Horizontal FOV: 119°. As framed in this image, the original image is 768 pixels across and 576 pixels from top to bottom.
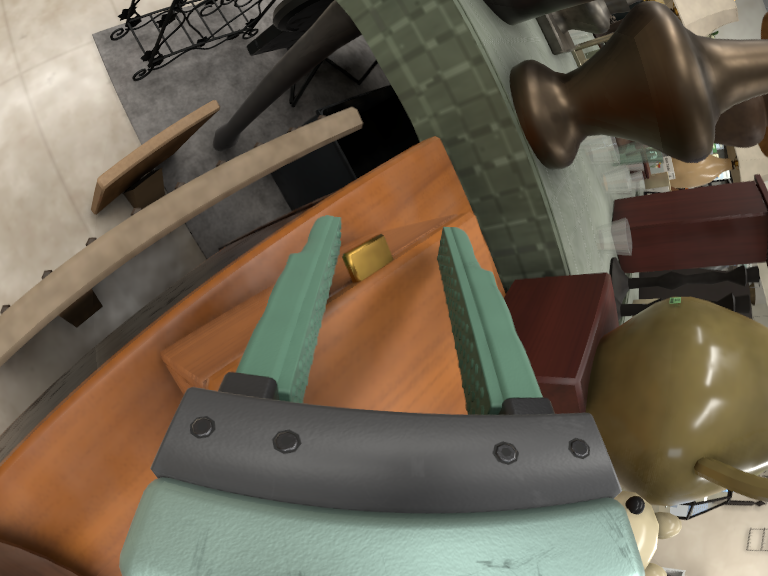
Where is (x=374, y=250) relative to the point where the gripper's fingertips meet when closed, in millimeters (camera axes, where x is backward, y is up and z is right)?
(9, -7, -7)

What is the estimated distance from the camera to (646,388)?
226mm

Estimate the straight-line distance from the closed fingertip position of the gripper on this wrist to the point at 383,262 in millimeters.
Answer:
14

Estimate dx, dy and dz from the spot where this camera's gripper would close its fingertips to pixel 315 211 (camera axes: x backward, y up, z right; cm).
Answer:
(-9.6, 3.3, -5.3)

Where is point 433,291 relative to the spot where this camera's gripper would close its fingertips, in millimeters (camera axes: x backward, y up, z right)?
(-10, -24, 21)

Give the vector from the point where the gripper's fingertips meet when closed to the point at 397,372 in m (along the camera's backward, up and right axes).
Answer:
(0.009, -0.059, 0.003)

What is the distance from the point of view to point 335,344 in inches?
5.37

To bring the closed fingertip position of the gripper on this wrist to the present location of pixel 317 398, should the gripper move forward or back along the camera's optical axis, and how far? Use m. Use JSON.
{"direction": "back", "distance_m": 0.037}

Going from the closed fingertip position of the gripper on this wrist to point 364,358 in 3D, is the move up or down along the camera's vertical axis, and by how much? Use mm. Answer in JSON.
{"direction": "down", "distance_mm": 51}

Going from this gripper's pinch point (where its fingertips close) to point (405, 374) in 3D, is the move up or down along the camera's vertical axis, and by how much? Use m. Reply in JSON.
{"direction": "down", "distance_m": 0.061}

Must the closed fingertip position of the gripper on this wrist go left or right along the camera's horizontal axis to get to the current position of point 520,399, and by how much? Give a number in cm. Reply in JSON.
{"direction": "right", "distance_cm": 2.8}

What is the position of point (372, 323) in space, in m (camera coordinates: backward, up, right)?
(-0.149, -0.014, -0.005)

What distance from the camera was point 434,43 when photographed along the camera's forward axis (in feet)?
1.15

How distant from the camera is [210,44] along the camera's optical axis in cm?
81.8

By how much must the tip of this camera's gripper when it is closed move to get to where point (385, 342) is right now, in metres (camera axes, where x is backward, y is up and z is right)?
(0.013, -0.045, -0.002)

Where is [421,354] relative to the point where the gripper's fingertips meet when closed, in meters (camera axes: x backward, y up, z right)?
(-0.002, -0.053, 0.014)

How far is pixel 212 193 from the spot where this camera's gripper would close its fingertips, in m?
0.13

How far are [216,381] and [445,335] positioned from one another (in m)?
0.11

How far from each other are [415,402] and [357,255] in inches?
2.83

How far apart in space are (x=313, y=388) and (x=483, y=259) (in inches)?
5.06
